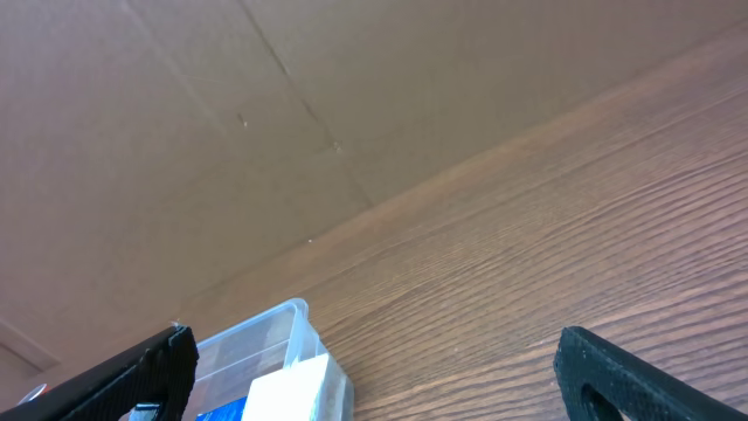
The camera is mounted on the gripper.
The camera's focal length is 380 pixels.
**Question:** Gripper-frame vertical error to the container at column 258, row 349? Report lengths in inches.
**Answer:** 7.4in down

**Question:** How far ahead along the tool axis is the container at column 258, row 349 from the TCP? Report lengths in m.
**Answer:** approx. 0.189m

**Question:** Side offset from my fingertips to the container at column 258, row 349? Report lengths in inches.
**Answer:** 4.1in left

